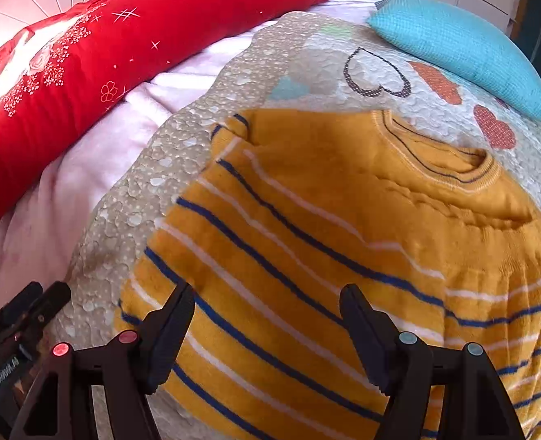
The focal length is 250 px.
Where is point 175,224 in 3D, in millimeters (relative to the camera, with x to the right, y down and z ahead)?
(-62, 3, 156)

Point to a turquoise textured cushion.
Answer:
(458, 49)

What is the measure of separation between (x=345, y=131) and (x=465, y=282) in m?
0.177

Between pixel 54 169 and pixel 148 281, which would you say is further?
pixel 54 169

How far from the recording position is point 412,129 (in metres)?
0.237

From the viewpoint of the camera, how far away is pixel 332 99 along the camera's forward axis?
0.281 m

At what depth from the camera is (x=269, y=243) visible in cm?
15.1

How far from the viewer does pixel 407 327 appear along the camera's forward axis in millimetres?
113

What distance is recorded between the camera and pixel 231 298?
5.15 inches

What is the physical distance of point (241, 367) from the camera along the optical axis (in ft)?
0.382

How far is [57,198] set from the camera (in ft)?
0.773

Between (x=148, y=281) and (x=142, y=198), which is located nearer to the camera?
(x=148, y=281)

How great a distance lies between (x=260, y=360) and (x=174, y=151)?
20.8 centimetres

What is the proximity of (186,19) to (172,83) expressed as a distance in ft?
0.389

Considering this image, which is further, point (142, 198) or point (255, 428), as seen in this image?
point (142, 198)

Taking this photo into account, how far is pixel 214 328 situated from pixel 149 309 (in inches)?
1.61

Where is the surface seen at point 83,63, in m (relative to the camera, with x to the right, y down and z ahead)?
(-0.253, -0.213, 0.217)

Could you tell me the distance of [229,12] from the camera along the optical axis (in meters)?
0.345
